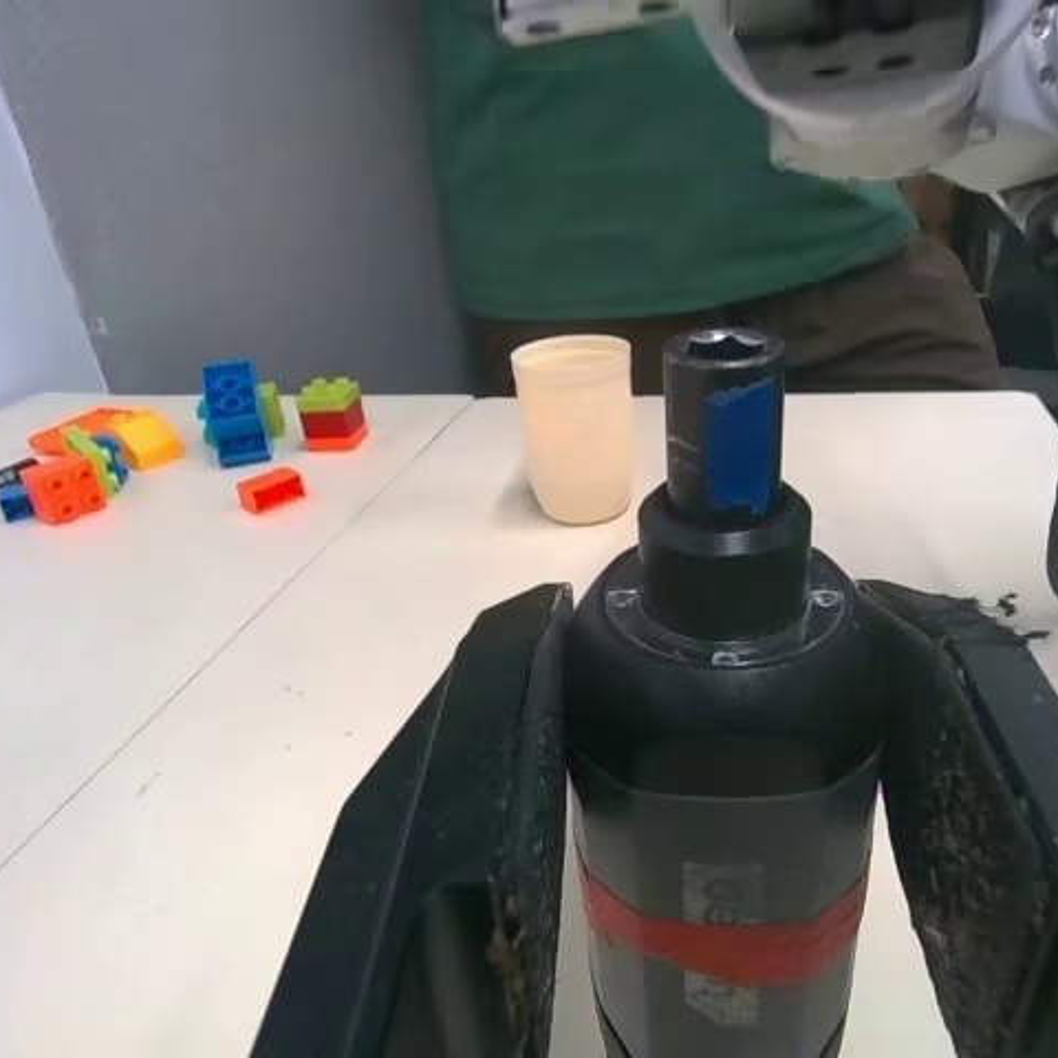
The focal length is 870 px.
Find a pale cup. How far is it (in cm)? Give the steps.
Pixel: (580, 424)
Edges: (568, 335), (583, 526)
Apparent size = √((583 - 568)² + (526 - 335)²) = 192 px
True size ≈ 10.1 cm
Depth = focal length · true size / apparent size = 870 · 10.1 / 192 = 45.8 cm
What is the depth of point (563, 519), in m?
0.462
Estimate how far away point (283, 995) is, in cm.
5.3
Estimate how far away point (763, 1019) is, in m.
0.089
